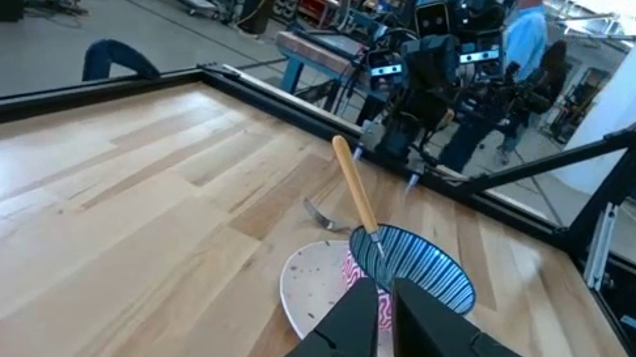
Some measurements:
[request] Check whether the end effector's approach axis comes within 50 mm of the blue-patterned bowl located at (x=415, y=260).
(A) Yes
(B) No
[reply] (B)
[request] what's the forward distance to the blue-patterned bowl from the fingertips along the approach axis
(A) 29 mm
(B) 272 mm
(C) 129 mm
(D) 61 mm
[reply] (B)
